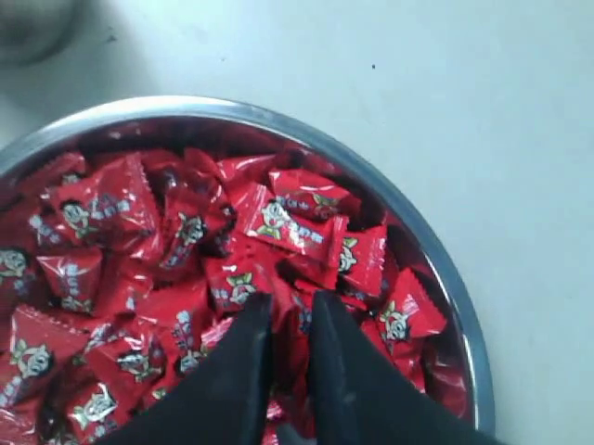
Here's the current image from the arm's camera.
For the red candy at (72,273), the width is 2.1 centimetres.
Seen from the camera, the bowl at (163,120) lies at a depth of 18.1 centimetres.
